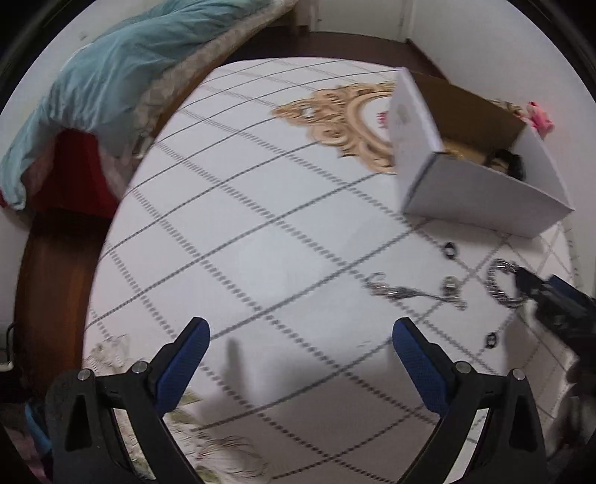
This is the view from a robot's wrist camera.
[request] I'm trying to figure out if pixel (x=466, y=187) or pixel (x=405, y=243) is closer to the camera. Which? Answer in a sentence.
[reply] Checking pixel (x=466, y=187) against pixel (x=405, y=243), the one with less depth is pixel (x=466, y=187).
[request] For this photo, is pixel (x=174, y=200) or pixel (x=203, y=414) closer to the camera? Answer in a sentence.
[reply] Comparing how far pixel (x=174, y=200) and pixel (x=203, y=414) are from the camera, the nearer is pixel (x=203, y=414).
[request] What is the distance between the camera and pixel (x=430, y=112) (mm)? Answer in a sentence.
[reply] The picture puts pixel (x=430, y=112) at a depth of 174 mm.
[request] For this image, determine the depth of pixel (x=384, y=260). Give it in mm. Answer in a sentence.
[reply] The distance from the camera to pixel (x=384, y=260) is 154 mm.
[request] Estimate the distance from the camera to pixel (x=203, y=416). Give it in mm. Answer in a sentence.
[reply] The range from the camera to pixel (x=203, y=416) is 119 mm.
